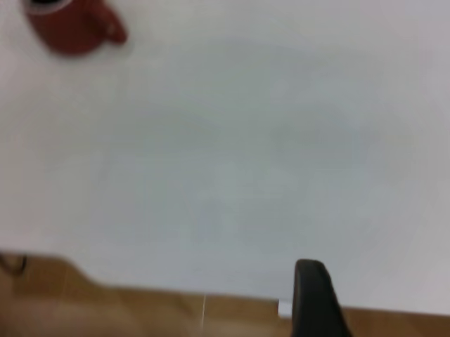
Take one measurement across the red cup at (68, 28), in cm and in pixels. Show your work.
Real size ≈ 10.1 cm
Edges: (32, 28), (124, 28)
Apparent size = 124 - 32 = 92 px
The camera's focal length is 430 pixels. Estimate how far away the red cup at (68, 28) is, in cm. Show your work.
Depth = focal length × real size / apparent size = 430 × 10.1 / 92 = 47.2 cm
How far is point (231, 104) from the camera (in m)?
0.52
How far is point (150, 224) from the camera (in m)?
0.47
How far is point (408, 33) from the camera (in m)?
0.55
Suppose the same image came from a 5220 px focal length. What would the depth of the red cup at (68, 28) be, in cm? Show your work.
Depth = focal length × real size / apparent size = 5220 × 10.1 / 92 = 573.1 cm
